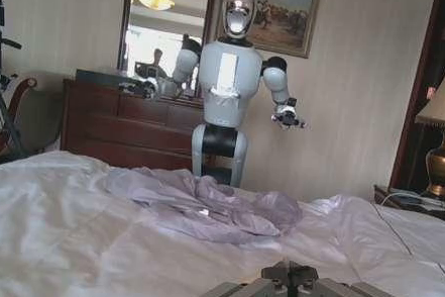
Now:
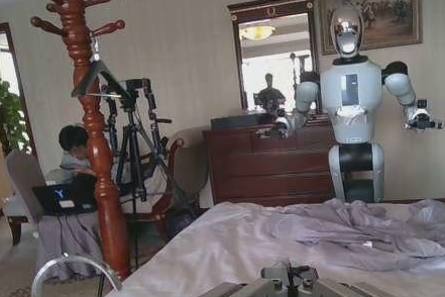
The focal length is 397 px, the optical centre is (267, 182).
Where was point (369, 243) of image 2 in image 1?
[206, 212]
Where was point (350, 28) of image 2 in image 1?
[242, 9]
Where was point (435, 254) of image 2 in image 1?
[266, 232]
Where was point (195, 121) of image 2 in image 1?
[58, 68]
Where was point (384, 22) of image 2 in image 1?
[279, 28]
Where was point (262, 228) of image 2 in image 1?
[98, 183]
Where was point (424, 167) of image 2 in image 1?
[284, 174]
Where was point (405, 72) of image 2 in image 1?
[284, 69]
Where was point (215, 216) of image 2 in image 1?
[46, 161]
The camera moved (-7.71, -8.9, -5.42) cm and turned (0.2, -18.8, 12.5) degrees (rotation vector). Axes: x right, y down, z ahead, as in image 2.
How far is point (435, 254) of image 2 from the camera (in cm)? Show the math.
Match in image 1: (266, 232)
Lens distortion: small
Corrected for the turn = (266, 232) rotated by (-0.2, 18.8, -12.5) degrees = (412, 221)
Disparity in y = 221 − 254 = -33 px
Pixels from centre = 221 − 182 = 39 px
Depth = (focal length × move down − pixels from centre × move ahead) / disparity = (397 × (-8.9) − 39 × (-5.42)) / (-33) = (-3533.3 − (-211.38)) / (-33) = -3321.92 / (-33) = 100.7 cm
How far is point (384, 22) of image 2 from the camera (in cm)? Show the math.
Match in image 1: (279, 28)
Lens distortion: small
Corrected for the turn = (279, 28) rotated by (-0.2, 18.8, -12.5) degrees = (378, 8)
Disparity in y = 8 − 22 = -14 px
Pixels from centre = 8 − 182 = -174 px
Depth = (focal length × move down − pixels from centre × move ahead) / disparity = (397 × (-8.9) − (-174) × (-5.42)) / (-14) = (-3533.3 − 943.08) / (-14) = -4476.38 / (-14) = 319.7 cm
